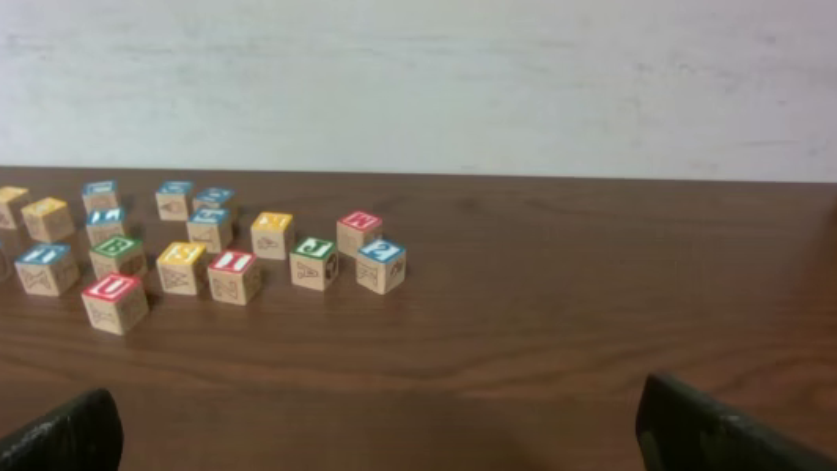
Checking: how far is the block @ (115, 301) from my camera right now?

approximately 0.353 m

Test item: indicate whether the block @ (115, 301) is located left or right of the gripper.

left

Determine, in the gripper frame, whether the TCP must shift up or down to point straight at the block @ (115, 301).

down

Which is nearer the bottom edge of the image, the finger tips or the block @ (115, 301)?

the finger tips

